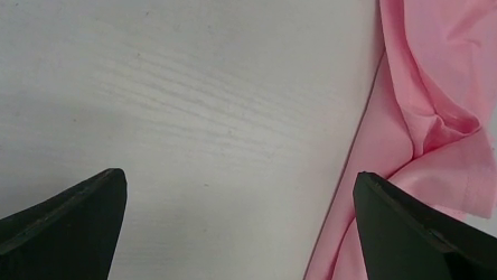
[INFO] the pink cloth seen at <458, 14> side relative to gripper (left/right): right
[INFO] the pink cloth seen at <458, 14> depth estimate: 325 millimeters
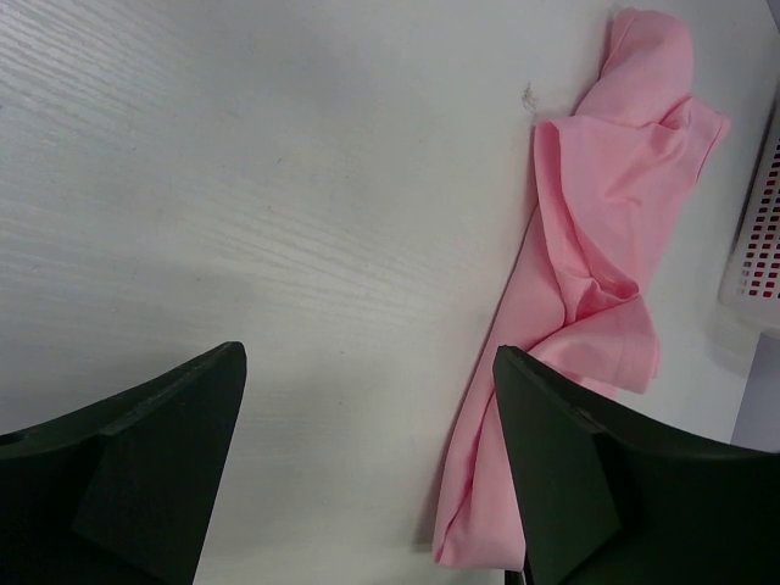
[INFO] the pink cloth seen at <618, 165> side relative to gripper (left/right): right
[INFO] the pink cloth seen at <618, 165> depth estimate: 319 millimeters
